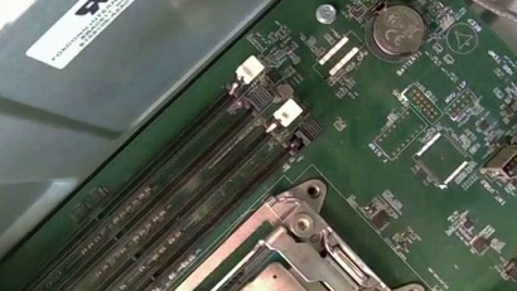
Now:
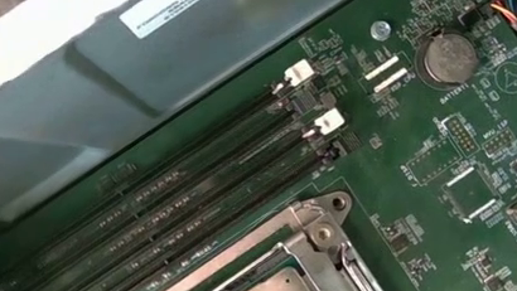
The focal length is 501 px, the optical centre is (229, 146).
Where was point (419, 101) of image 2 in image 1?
[376, 77]
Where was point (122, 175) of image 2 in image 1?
[95, 200]
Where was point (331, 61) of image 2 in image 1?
[282, 52]
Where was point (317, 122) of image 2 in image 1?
[276, 116]
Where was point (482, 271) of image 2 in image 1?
[466, 234]
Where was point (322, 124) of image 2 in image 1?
[281, 116]
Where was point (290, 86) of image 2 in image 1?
[245, 84]
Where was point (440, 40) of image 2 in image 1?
[386, 14]
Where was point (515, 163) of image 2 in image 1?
[480, 121]
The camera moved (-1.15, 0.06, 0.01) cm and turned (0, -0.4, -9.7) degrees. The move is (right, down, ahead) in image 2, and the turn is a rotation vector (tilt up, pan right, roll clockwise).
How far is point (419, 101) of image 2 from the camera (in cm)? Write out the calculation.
Same point in image 1: (376, 77)
Lens distortion: small
With the camera's turn undone = (376, 77) rotated by (0, 0.4, 9.7) degrees = (389, 103)
Shift in x = 389 − 419 = -30 px
Pixels from centre = 389 − 229 = 160 px
Depth = (focal length × move right − pixels from centre × move ahead) ÷ shift = (501 × (-1.15) − 160 × 0.01) ÷ (-30) = (-576.15 − 1.6) ÷ (-30) = -577.75 ÷ (-30) = 19.3 cm
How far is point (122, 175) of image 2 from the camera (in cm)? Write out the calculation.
Same point in image 1: (95, 200)
Lens distortion: small
With the camera's turn undone = (95, 200) rotated by (0, 0.4, 9.7) degrees = (92, 177)
Shift in x = 92 − 122 = -30 px
Pixels from centre = 92 − 229 = -137 px
Depth = (focal length × move right − pixels from centre × move ahead) ÷ shift = (501 × (-1.15) − (-137) × 0.01) ÷ (-30) = (-576.15 − (-1.37)) ÷ (-30) = -574.78 ÷ (-30) = 19.2 cm
